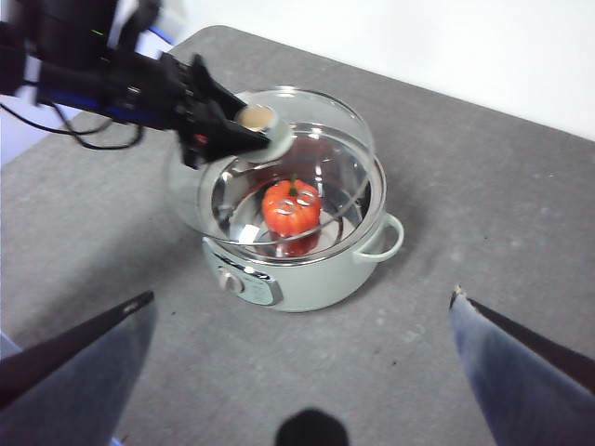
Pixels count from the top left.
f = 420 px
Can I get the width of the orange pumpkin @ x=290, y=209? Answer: 7.7 centimetres
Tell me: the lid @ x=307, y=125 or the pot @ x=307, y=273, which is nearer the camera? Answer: the pot
